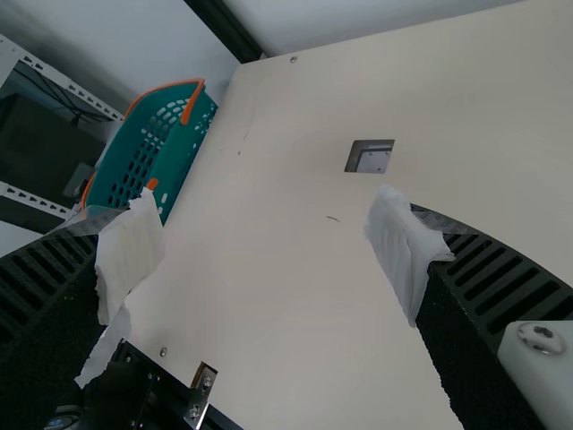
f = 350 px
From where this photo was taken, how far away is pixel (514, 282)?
6.9 cm.

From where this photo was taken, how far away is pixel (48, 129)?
112.1 cm.

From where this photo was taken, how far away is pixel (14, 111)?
105.5 cm.

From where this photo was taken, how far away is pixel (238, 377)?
45.5 cm.

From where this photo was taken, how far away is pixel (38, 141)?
109.5 cm.

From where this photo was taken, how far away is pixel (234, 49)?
73.8 cm.

